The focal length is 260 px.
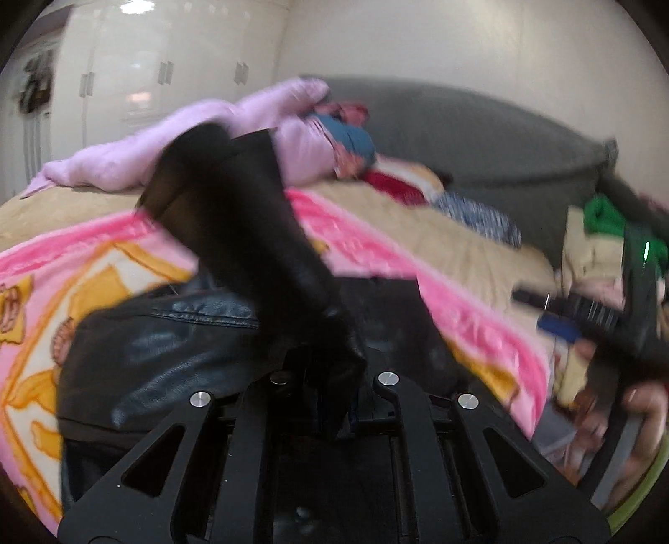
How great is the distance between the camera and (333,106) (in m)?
1.38

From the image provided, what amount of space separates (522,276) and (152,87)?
282.2 centimetres

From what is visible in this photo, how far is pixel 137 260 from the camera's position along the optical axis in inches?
13.68

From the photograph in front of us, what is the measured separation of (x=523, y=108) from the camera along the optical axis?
825mm

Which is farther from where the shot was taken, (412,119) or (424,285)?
(412,119)

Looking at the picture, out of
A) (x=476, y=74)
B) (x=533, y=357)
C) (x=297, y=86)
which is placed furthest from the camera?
(x=476, y=74)

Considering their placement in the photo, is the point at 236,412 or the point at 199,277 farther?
the point at 199,277

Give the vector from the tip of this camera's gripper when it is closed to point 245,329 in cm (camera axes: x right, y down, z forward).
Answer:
(-7.6, 1.9, 7.6)

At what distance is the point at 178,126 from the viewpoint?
0.58 m

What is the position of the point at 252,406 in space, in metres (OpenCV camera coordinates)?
(-0.023, 0.039, 0.063)

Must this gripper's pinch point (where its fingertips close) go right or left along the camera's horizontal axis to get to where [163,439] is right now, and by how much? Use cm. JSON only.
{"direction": "left", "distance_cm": 4.5}

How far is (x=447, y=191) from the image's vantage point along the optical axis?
109.3cm

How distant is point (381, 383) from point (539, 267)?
913mm

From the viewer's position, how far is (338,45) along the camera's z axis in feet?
4.98

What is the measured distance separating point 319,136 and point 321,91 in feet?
0.94

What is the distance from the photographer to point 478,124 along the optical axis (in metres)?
0.93

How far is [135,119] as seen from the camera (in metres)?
1.50

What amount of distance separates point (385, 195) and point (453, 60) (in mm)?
1026

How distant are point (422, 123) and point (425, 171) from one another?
1.002 ft

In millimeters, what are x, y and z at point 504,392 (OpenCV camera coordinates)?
(208, 154, 237)

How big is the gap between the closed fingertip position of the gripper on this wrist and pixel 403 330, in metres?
0.16

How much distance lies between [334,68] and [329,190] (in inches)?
59.31

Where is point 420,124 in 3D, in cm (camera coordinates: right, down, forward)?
(44.5, -73.5, 113.3)

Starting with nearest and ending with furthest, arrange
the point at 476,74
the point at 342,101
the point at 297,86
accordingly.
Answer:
the point at 297,86 < the point at 476,74 < the point at 342,101

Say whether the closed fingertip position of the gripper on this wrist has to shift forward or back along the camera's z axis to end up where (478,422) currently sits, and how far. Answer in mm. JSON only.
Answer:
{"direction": "back", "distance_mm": 77}

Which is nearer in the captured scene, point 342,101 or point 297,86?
point 297,86

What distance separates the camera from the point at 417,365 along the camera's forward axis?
0.23m
